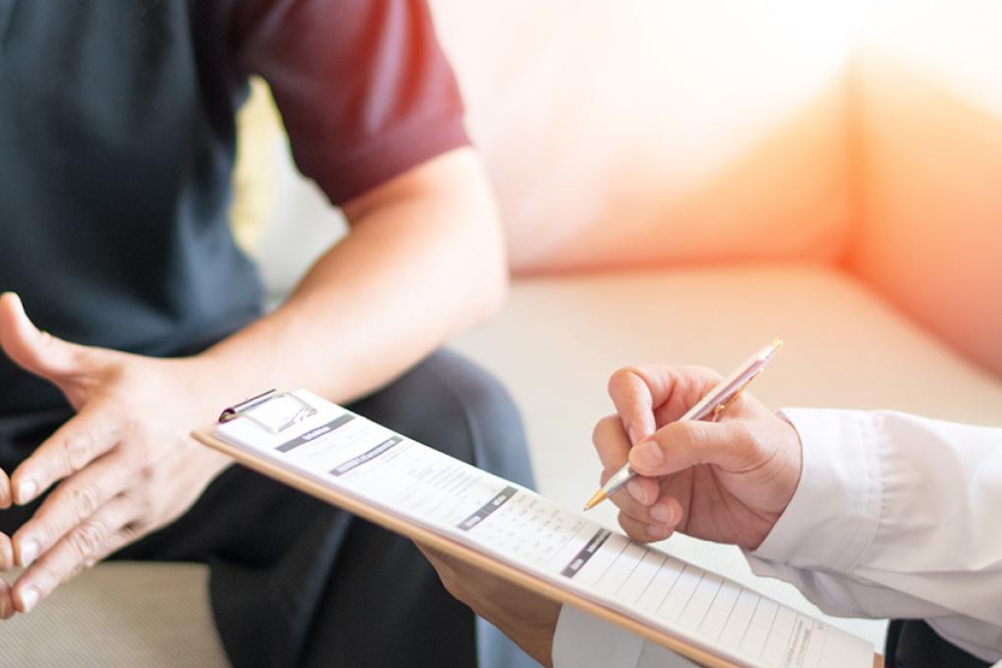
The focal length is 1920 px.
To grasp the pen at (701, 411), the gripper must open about 0.9 centimeters.
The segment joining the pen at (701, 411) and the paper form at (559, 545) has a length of 10.5 centimeters.
